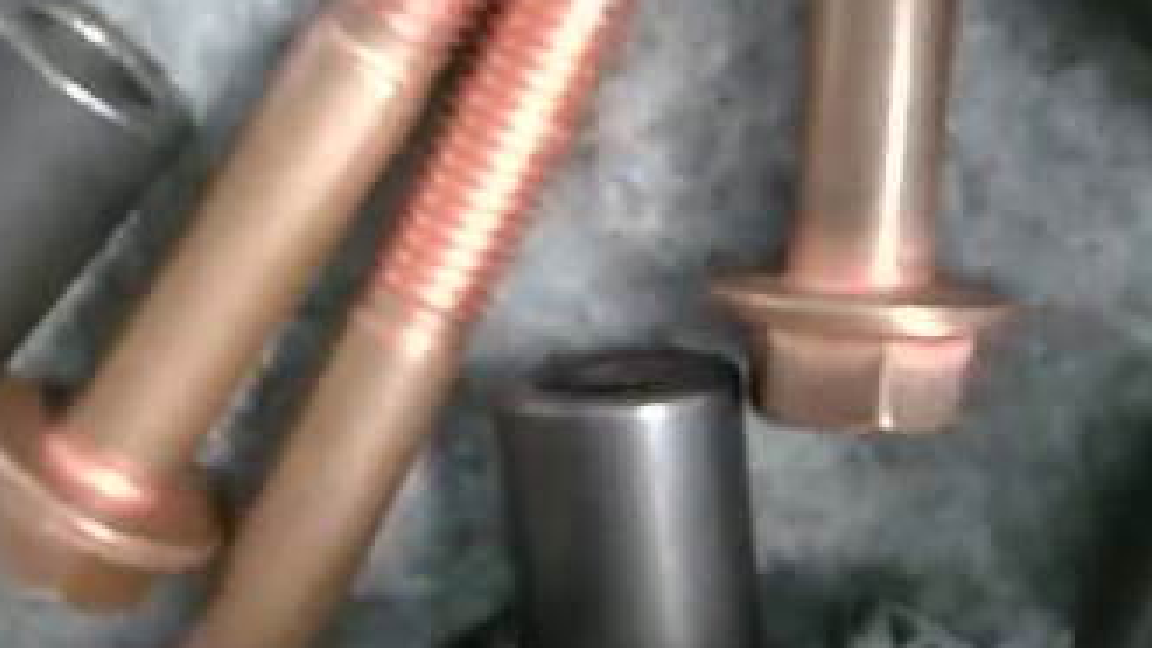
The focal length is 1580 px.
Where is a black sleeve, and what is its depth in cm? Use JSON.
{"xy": [635, 590], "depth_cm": 11.6}
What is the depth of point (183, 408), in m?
0.120
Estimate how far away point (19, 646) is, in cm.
13.8
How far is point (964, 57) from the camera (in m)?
0.118
